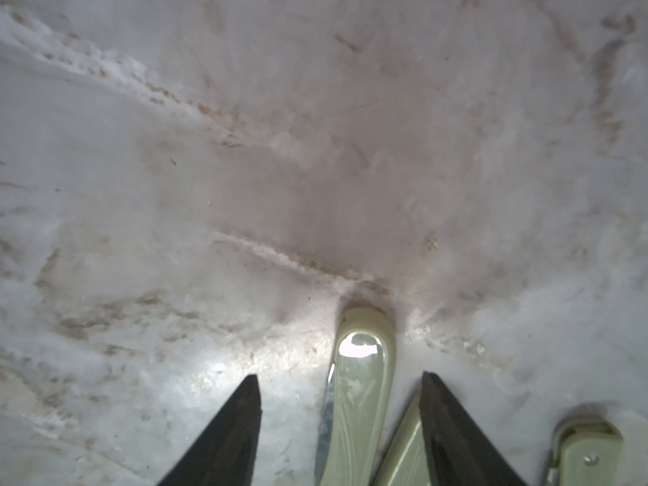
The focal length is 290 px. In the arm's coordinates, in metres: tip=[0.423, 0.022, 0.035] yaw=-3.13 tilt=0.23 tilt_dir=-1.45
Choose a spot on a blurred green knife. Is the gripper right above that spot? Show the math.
Blurred green knife: pixel (359, 371)
Going straight down, the gripper lands at: (345, 371)
Gap right in the picture ≈ 0.005 m
Gap up in the picture ≈ 0.000 m
Picture right, in the arm's axes = (cos(yaw), sin(yaw)) = (cos(-3.13), sin(-3.13)) = (-1.000, -0.012)
Picture up, in the arm's axes = (-sin(yaw), cos(yaw)) = (0.012, -1.000)
Move = gap right × picture right + gap up × picture up = 0.005 × (-1.000, -0.012) + 0.000 × (0.012, -1.000) = (-0.005, 0.000) m
Target = tip + move = (0.423, 0.022) + (-0.005, 0.000) = (0.418, 0.022) m
Distance to move = √((-0.005)² + 0.000²) = 0.005 m
Lined up (within 0.02 m)? 0.005 < 0.02, so yes
